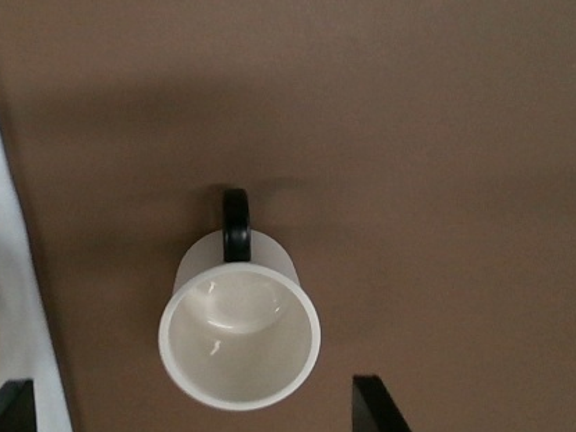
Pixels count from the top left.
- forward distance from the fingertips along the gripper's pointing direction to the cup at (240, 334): 23.0 cm
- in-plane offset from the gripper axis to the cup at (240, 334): 2.1 cm to the right, 7.4 cm down
